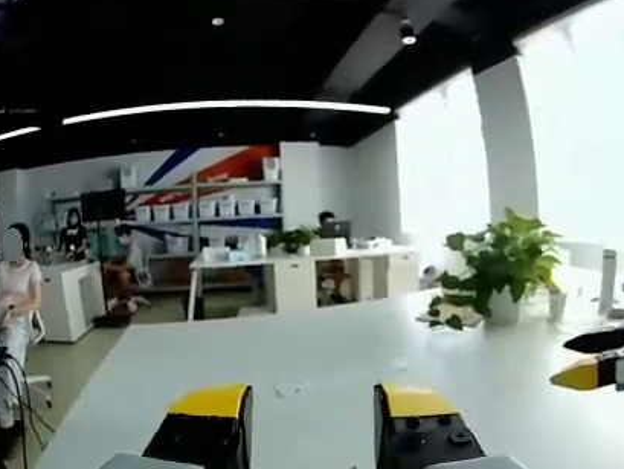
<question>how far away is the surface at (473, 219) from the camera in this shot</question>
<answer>3.18 metres</answer>
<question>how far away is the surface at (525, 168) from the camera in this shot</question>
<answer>2.39 metres</answer>
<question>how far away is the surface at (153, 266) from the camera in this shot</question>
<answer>4.40 metres</answer>
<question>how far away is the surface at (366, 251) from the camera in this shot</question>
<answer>3.51 metres</answer>
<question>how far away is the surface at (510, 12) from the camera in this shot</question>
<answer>2.13 metres</answer>
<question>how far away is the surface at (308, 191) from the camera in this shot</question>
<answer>5.09 metres</answer>
